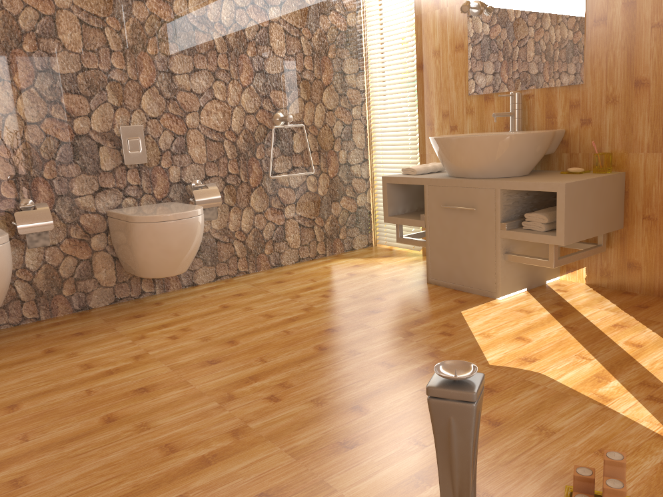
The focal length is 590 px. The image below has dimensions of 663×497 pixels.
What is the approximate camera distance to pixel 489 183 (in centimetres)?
276

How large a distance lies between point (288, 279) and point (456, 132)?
1.32 metres

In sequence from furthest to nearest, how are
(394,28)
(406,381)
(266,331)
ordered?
1. (394,28)
2. (266,331)
3. (406,381)

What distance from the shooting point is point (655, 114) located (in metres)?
2.60

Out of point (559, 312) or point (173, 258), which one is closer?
point (559, 312)

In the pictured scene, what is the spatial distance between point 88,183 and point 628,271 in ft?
8.83

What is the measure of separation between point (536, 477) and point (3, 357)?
7.07 feet

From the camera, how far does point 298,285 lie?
3328mm

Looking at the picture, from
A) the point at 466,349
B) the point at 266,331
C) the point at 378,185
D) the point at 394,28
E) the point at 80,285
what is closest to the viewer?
the point at 466,349

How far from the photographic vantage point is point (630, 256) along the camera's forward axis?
279 cm

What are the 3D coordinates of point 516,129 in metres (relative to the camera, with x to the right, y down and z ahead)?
(0.96, -0.62, 3.09)

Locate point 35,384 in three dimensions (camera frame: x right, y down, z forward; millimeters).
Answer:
(-1092, 503, 2181)

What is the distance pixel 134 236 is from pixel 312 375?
1227 mm

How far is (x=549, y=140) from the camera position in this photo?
280cm

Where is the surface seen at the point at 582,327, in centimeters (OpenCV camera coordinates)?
(102, 32, 240)

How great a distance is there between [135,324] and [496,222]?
1.77 m

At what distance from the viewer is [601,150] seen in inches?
111

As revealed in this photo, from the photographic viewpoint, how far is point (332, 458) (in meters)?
1.57

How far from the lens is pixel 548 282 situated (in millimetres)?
3055

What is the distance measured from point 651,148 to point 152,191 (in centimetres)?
247

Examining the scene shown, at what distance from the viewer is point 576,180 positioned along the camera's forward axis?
2539mm

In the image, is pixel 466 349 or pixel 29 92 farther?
pixel 29 92
